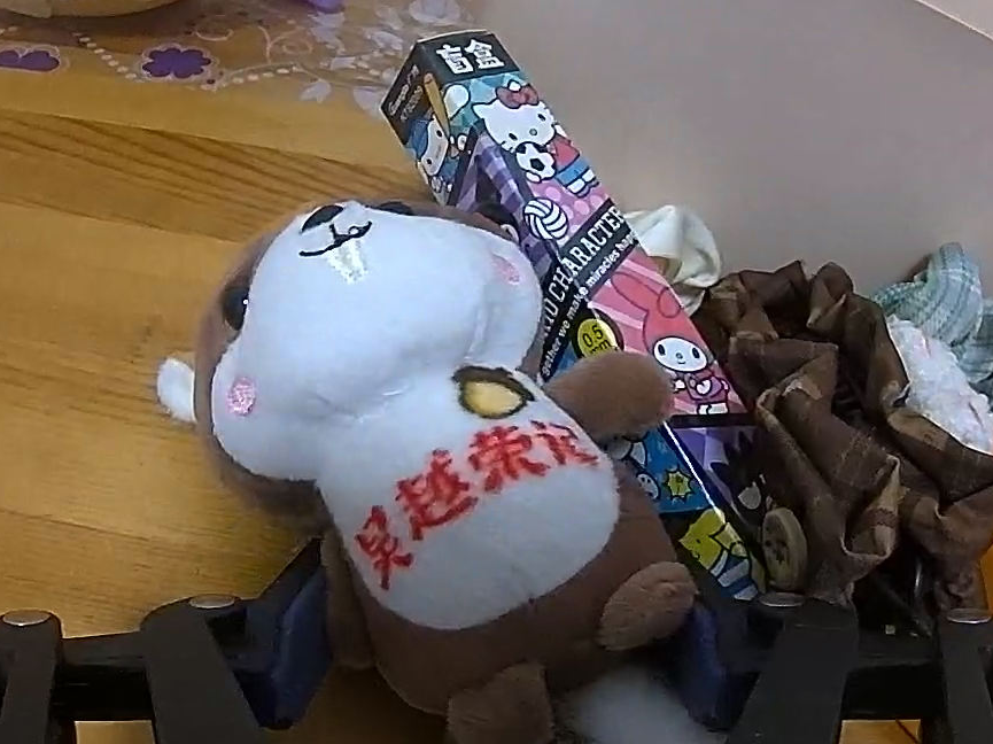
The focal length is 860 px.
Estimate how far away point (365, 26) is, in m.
0.342
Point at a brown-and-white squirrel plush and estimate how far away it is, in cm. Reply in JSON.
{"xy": [357, 385], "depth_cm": 12.1}
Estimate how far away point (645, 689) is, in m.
0.114
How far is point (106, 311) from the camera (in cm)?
20.2
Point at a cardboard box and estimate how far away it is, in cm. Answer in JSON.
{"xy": [490, 152], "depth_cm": 16.1}
